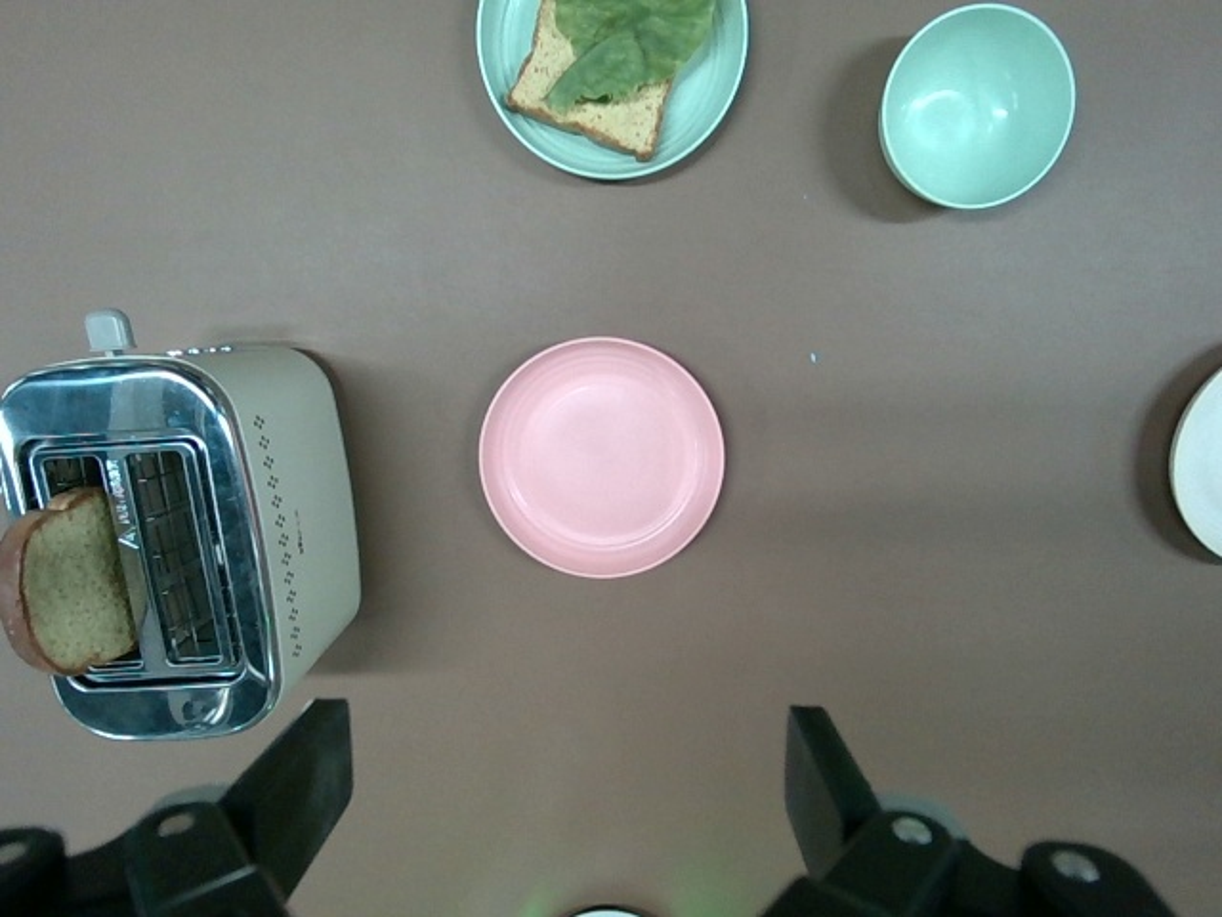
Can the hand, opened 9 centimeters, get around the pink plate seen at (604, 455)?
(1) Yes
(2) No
2
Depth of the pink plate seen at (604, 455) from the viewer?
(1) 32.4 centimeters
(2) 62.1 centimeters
2
